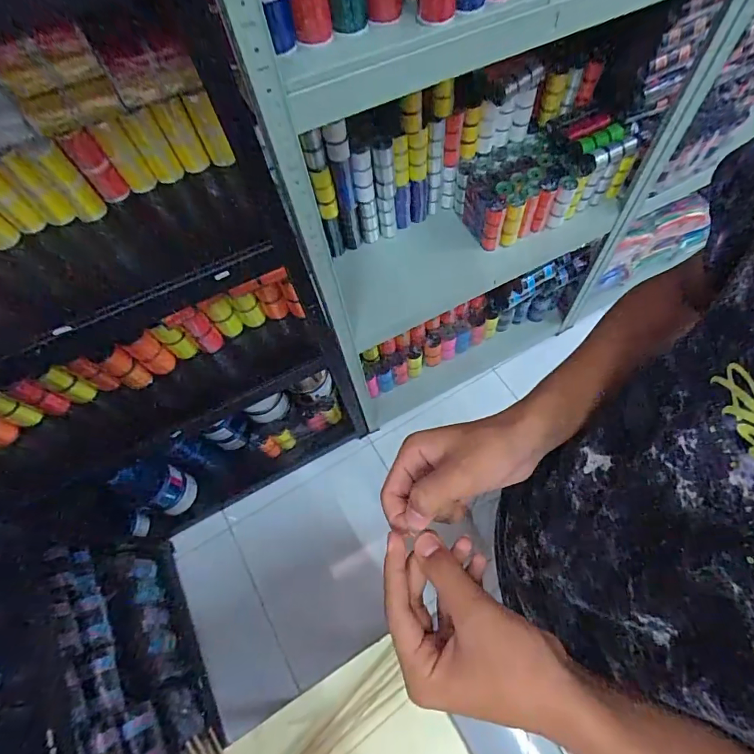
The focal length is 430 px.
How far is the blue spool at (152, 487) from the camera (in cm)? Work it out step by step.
Endpoints: (120, 470), (189, 510)
Actual size ≈ 22.4 cm
Apparent size = √((189 - 120)² + (510 - 470)²) = 80 px
Depth = focal length · actual size / apparent size = 430 · 22.4 / 80 = 120.4 cm
